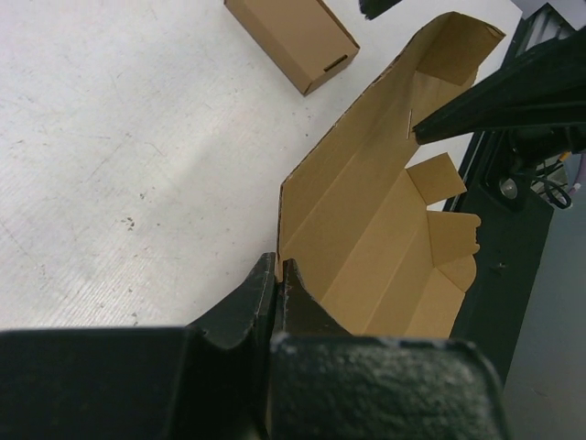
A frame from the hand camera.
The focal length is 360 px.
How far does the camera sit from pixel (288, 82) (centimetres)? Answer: Around 39.1 centimetres.
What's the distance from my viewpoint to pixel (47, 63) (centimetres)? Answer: Around 30.8 centimetres.
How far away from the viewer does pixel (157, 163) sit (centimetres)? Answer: Around 32.2 centimetres.
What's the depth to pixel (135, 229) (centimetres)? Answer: Around 30.2 centimetres.
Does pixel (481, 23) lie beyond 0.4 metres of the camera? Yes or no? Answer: No.
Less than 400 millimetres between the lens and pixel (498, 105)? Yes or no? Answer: Yes.
